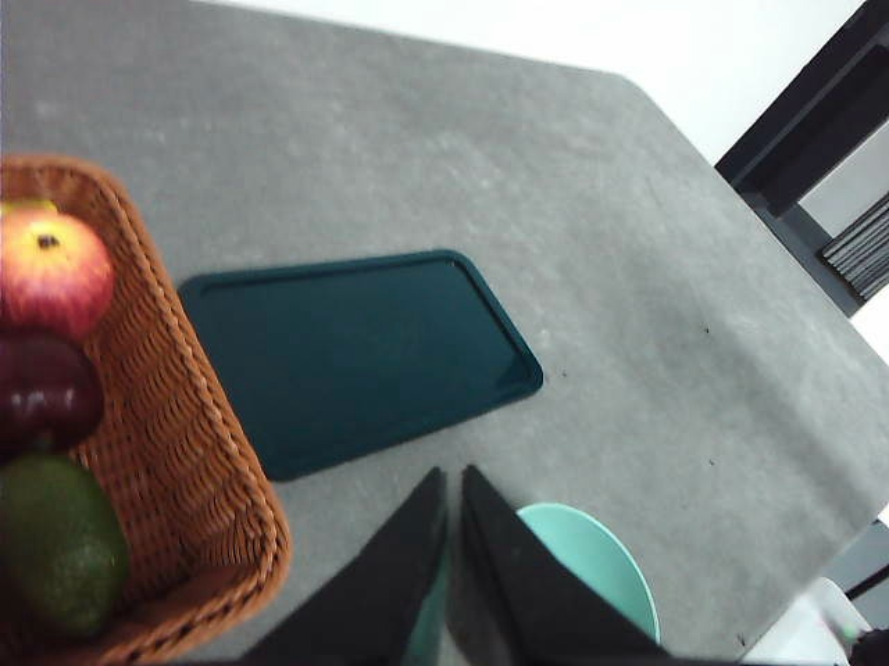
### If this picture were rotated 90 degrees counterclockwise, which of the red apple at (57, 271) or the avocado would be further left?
the red apple

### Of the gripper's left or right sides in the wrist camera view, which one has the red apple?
left

